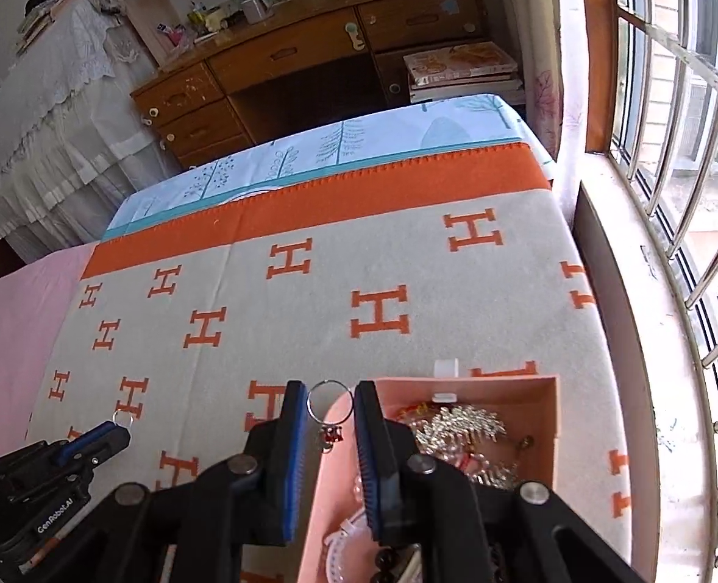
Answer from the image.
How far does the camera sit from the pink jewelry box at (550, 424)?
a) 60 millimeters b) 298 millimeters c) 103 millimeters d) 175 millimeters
d) 175 millimeters
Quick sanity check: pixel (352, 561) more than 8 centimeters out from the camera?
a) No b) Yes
b) Yes
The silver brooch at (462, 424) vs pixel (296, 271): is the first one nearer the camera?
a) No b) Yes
b) Yes
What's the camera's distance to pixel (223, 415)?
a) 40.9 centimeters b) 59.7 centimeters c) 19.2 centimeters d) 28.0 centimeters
d) 28.0 centimeters
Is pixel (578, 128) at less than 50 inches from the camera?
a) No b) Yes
b) Yes
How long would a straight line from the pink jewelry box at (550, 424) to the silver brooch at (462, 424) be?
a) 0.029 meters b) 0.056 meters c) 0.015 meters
b) 0.056 meters
